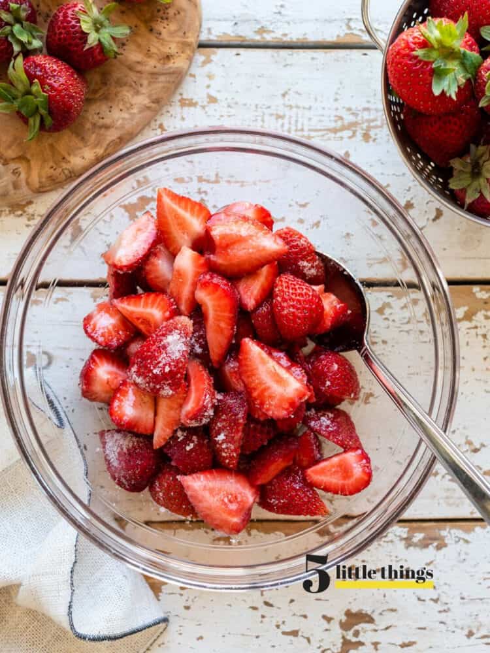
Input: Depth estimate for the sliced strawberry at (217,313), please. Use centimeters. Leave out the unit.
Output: 44.7
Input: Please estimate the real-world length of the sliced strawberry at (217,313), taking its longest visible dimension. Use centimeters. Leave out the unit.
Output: 4.1
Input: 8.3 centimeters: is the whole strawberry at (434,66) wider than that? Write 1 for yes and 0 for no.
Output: 0
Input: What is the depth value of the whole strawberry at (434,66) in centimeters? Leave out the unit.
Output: 43.3
